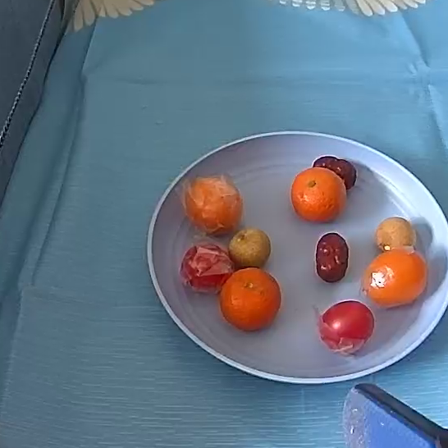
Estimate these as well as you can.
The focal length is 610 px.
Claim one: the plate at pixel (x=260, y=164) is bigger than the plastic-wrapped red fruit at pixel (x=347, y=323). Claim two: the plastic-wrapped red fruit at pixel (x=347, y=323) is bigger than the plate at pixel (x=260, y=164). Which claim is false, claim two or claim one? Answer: Claim two
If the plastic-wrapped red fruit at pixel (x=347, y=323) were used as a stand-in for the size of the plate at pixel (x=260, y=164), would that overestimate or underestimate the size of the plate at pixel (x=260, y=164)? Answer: Underestimate
